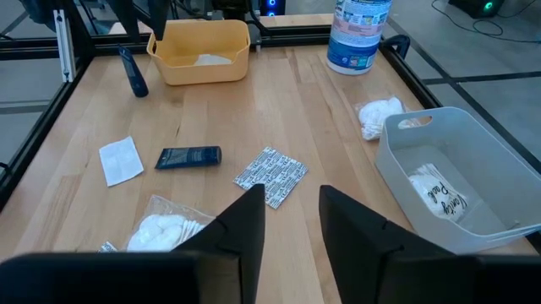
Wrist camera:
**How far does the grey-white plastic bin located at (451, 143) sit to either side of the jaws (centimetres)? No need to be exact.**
About 28 cm right.

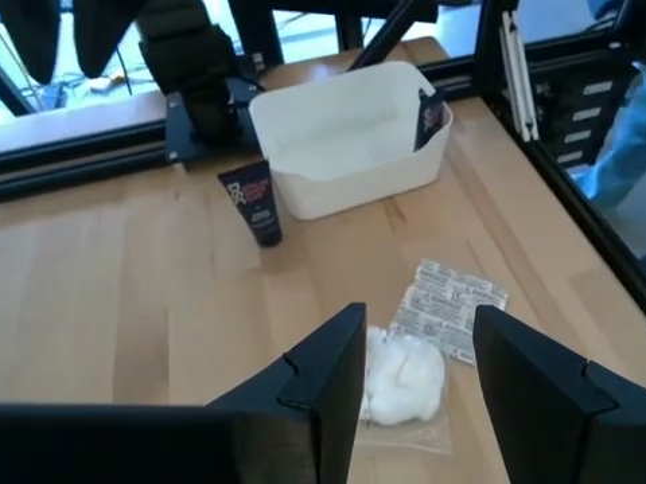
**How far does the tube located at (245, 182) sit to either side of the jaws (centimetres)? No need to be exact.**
About 13 cm left.

